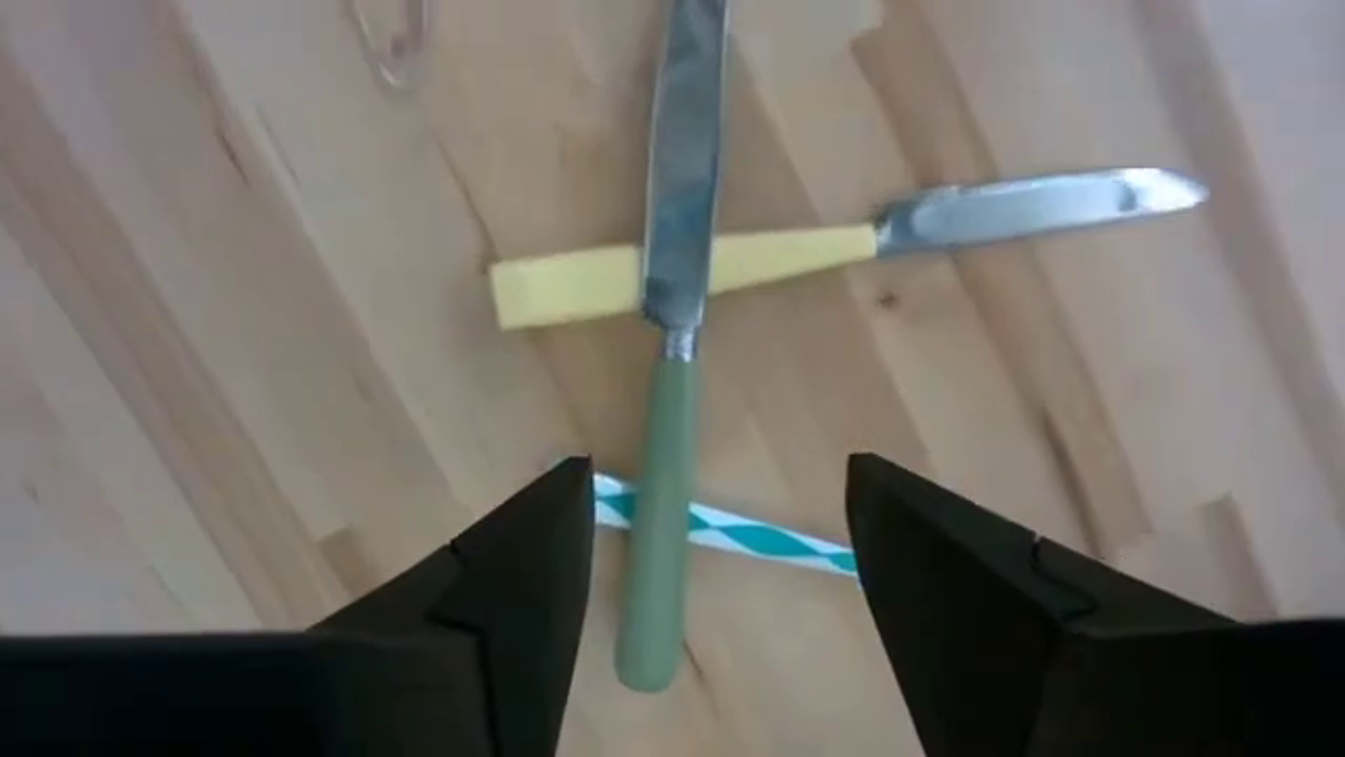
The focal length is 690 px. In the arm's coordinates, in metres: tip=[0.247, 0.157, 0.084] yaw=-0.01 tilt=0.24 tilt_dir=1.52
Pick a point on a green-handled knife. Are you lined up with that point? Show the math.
Green-handled knife: at (667, 455)
Spot straight below the gripper: (702, 397)
Offset right in the image ≈ -0.011 m
Offset up in the image ≈ -0.016 m
Image right, in the arm's axes = (cos(yaw), sin(yaw)) = (cos(-0.01), sin(-0.01)) = (1.000, -0.010)
Image up, in the arm's axes = (-sin(yaw), cos(yaw)) = (0.010, 1.000)
Move = offset right × image right + offset up × image up = -0.011 × (1.000, -0.010) + (-0.016) × (0.010, 1.000) = (-0.011, -0.016) m
New position = tip + move = (0.247, 0.157) + (-0.011, -0.016) = (0.236, 0.141) m
Length of the move = √((-0.011)² + (-0.016)²) = 0.019 m
Lined up (within 0.02 m)? 0.019 < 0.02, so yes
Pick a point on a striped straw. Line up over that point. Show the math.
Striped straw: at (723, 533)
Spot straight below the gripper: (702, 397)
Offset right in the image ≈ 0.006 m
Offset up in the image ≈ -0.041 m
Image right, in the arm's axes = (cos(yaw), sin(yaw)) = (cos(-0.01), sin(-0.01)) = (1.000, -0.010)
Image up, in the arm's axes = (-sin(yaw), cos(yaw)) = (0.010, 1.000)
Move = offset right × image right + offset up × image up = 0.006 × (1.000, -0.010) + (-0.041) × (0.010, 1.000) = (0.006, -0.041) m
New position = tip + move = (0.247, 0.157) + (0.006, -0.041) = (0.253, 0.116) m
Length of the move = √(0.006² + (-0.041)²) = 0.041 m
Already lined up (within 0.02 m)? 0.041 ≥ 0.02, so no
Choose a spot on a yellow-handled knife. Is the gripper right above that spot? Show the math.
Yellow-handled knife: at (768, 257)
Spot straight below the gripper: (702, 397)
Offset right in the image ≈ 0.018 m
Offset up in the image ≈ 0.041 m
Image right, in the arm's axes = (cos(yaw), sin(yaw)) = (cos(-0.01), sin(-0.01)) = (1.000, -0.010)
Image up, in the arm's axes = (-sin(yaw), cos(yaw)) = (0.010, 1.000)
Move = offset right × image right + offset up × image up = 0.018 × (1.000, -0.010) + 0.041 × (0.010, 1.000) = (0.018, 0.041) m
New position = tip + move = (0.247, 0.157) + (0.018, 0.041) = (0.265, 0.198) m
Length of the move = √(0.018² + 0.041²) = 0.045 m
Lined up (within 0.02 m)? 0.045 ≥ 0.02, so no
